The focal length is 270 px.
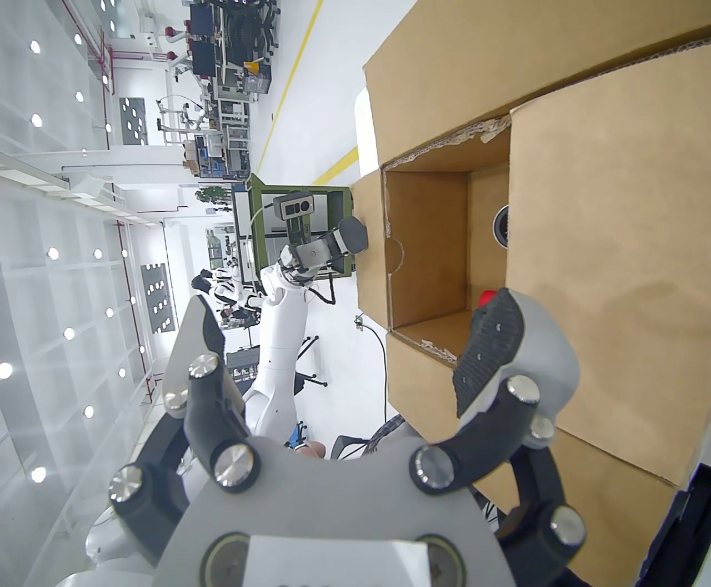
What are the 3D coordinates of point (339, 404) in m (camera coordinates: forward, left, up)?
(2.751, 0.070, -1.245)

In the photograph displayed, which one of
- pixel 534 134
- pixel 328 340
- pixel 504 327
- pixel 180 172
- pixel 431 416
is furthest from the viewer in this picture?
pixel 180 172

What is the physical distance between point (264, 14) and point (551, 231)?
4906 mm

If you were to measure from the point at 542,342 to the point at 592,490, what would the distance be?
7.43 inches

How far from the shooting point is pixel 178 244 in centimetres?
614.9

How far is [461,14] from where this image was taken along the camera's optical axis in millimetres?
189

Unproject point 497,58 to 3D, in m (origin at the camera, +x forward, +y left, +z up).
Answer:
(0.177, -0.111, 0.165)

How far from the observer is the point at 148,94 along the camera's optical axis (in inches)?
213.14

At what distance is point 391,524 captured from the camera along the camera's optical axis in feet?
0.162

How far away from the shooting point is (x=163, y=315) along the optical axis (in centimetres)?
626.8

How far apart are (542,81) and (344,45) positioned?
256.7cm

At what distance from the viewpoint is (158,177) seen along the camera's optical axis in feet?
17.895

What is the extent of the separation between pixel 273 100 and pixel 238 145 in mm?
2048

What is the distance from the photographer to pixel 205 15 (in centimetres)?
331.2

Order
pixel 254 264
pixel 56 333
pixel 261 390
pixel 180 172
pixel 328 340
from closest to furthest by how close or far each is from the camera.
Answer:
pixel 261 390
pixel 254 264
pixel 328 340
pixel 56 333
pixel 180 172

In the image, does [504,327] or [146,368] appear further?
[146,368]

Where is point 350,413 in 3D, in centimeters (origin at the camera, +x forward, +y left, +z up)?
(253.5, -4.3, -123.6)

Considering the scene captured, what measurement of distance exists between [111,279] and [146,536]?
300.74 inches

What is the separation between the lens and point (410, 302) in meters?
0.382

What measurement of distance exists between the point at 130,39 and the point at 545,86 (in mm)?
8238

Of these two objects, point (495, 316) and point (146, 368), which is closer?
point (495, 316)

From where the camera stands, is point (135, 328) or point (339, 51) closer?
point (339, 51)

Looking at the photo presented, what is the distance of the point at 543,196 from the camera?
16.7cm
